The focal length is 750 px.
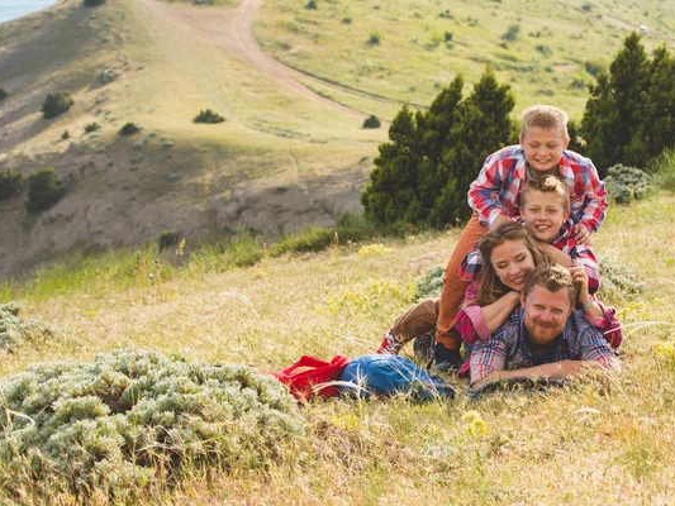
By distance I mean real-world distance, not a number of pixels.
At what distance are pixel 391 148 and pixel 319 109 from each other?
44178 millimetres

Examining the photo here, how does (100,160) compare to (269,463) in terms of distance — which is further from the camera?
(100,160)

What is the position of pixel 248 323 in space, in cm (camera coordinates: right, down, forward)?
(-95, 75, 808)

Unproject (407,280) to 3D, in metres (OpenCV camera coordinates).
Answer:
(0.89, 0.35, 9.58)

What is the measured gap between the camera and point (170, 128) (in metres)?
52.8

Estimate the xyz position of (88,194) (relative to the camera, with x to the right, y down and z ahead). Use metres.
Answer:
(-16.23, -3.83, 49.41)

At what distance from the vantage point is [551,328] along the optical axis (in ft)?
15.6

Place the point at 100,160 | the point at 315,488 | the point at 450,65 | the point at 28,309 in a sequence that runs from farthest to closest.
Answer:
the point at 450,65, the point at 100,160, the point at 28,309, the point at 315,488

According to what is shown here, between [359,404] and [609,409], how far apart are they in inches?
53.9

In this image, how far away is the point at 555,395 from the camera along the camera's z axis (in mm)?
4361

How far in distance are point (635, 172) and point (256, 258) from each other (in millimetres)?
7664

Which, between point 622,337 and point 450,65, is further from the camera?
point 450,65

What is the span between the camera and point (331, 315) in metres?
7.69

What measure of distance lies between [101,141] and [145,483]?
5292cm

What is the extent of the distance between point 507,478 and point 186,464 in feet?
5.01

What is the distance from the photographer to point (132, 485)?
11.4 ft

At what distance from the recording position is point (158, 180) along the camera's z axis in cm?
4765

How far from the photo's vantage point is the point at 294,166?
139ft

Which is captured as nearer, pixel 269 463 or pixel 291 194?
pixel 269 463

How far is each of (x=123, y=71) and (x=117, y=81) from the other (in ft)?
5.71

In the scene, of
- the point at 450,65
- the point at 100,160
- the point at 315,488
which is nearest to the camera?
the point at 315,488

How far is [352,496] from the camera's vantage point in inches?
132

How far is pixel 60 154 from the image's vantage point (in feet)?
178
